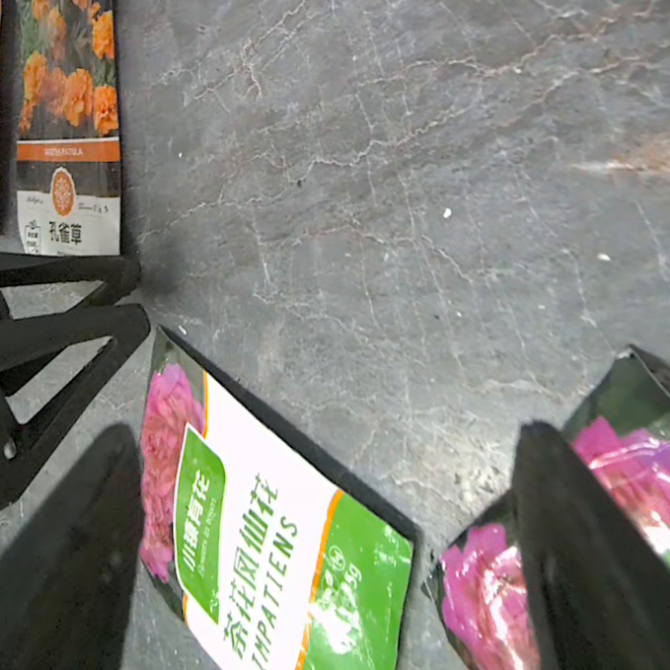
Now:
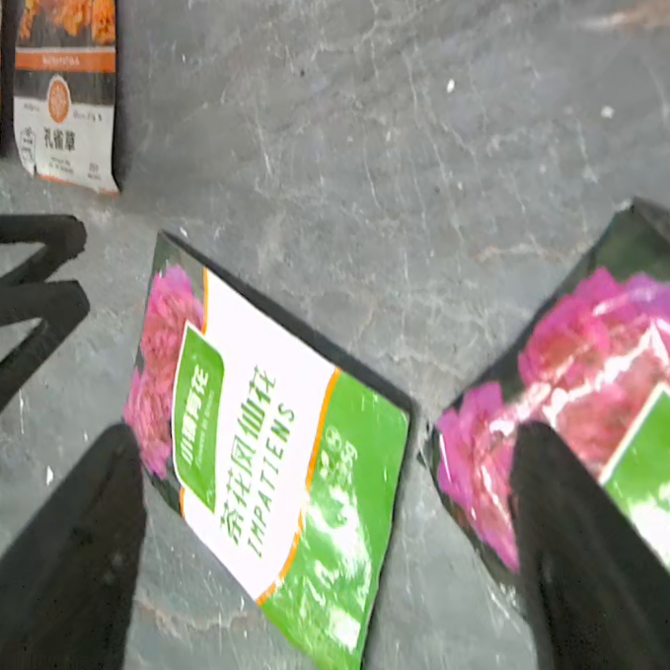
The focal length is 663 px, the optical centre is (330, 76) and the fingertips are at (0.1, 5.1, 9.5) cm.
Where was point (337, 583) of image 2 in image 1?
out of view
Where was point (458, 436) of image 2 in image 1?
[462, 575]
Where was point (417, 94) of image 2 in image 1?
[414, 217]
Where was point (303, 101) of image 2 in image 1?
[300, 211]
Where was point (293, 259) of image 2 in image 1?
[293, 369]
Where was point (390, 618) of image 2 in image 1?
out of view
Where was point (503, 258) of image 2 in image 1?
[504, 392]
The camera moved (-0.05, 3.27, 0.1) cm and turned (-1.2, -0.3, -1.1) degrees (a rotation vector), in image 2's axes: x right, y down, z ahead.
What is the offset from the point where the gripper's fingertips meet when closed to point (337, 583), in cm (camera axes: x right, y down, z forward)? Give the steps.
Same point in image 1: out of view, so can't triangulate
Depth by eye ~ 22.9 cm
Right of the camera ~ 0.3 cm
Down from the camera ~ 16.3 cm
Offset = (right, down, depth) - fingertips = (0.3, 16.3, 22.9) - (0.1, 5.1, 9.5) = (0.2, 11.2, 13.4) cm
Would closing now pinch that exact spot? no
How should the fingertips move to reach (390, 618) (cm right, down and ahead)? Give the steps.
Same point in image 1: out of view, so can't triangulate
Depth by eye ~ 21.9 cm
Right of the camera ~ 2.0 cm
Down from the camera ~ 16.7 cm
Offset = (right, down, depth) - fingertips = (2.0, 16.7, 21.9) - (0.1, 5.1, 9.5) = (1.9, 11.6, 12.4) cm
Would closing now pinch that exact spot? no
